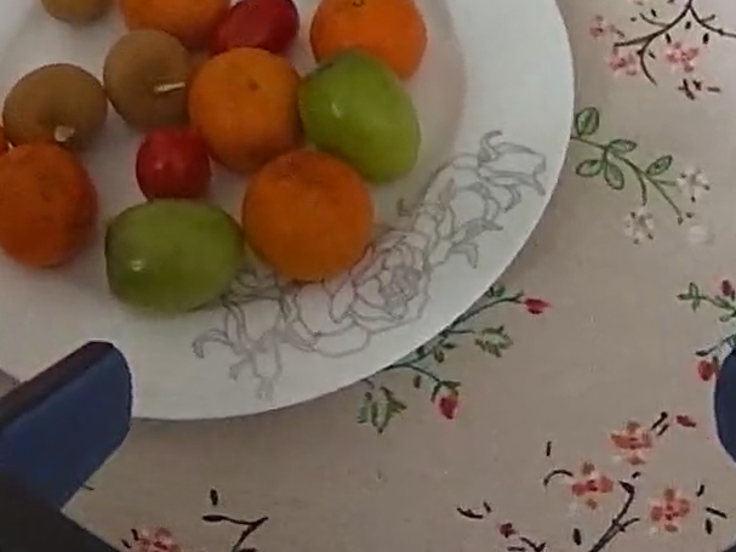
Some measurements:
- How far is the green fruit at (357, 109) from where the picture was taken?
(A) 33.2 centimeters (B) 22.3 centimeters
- (B)
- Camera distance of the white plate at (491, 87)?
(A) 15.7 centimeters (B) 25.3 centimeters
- (B)
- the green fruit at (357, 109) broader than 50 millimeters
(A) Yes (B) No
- (B)
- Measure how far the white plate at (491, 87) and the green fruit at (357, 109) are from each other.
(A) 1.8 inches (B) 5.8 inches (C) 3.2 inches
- (A)
